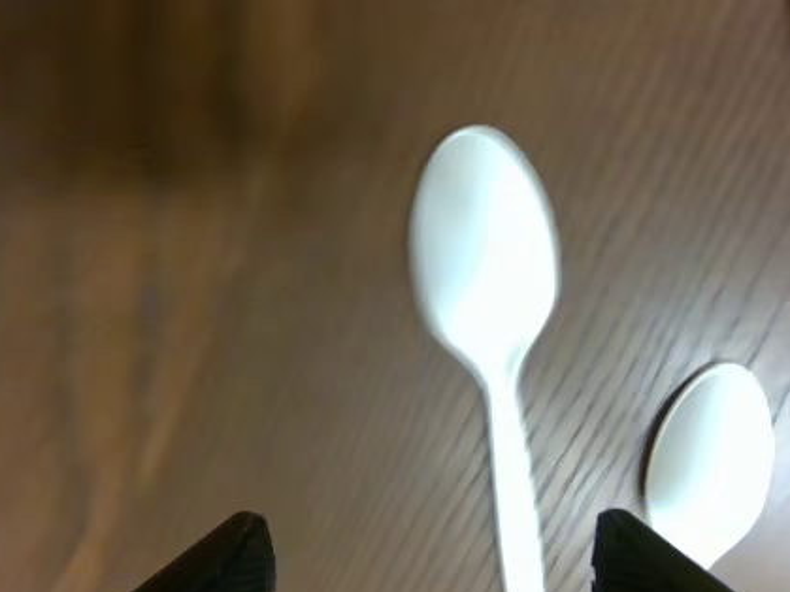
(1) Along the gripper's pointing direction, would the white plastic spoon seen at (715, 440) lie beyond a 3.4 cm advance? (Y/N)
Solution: Y
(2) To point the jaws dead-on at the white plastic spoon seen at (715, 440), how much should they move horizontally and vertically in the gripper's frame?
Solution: right 0.086 m / down 0.031 m
